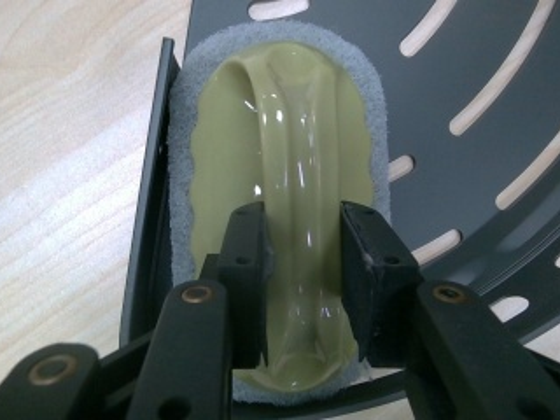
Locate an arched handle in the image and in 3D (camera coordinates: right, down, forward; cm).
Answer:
[293, 132], at (0.3, -2.0, 9.6)

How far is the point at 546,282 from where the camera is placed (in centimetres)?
15.9

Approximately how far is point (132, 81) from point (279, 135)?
90 mm

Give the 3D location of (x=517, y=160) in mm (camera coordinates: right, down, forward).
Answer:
(107, -23, 174)

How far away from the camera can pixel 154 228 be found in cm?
14.6

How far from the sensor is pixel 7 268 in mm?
151

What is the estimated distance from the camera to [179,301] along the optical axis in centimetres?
6.8

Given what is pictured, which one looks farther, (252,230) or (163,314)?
(252,230)

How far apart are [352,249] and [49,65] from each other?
0.140 metres

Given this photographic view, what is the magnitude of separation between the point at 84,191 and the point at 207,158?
0.240ft

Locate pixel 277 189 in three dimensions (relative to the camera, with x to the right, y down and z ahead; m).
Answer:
(-0.001, -0.005, 0.096)

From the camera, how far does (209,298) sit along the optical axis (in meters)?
0.069

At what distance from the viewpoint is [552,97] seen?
17.4 cm

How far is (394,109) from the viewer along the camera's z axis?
6.52 inches

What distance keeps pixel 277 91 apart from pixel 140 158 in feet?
0.273

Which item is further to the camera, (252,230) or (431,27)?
(431,27)

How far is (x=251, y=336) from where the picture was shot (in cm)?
7.8
